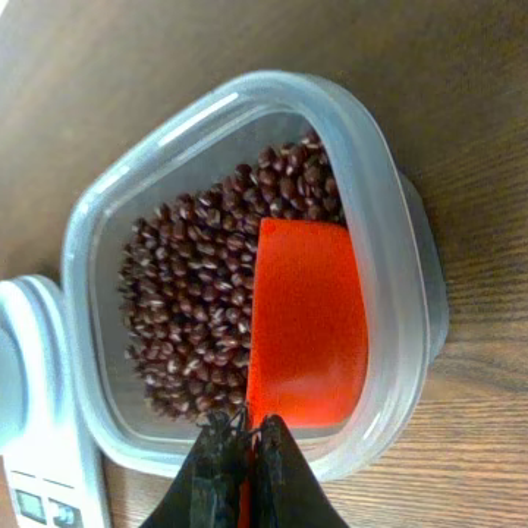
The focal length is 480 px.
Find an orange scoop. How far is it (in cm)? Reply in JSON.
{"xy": [308, 314], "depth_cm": 11.1}
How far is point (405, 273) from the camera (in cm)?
10.8
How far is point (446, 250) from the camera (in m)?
0.17
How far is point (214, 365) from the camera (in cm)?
19.0
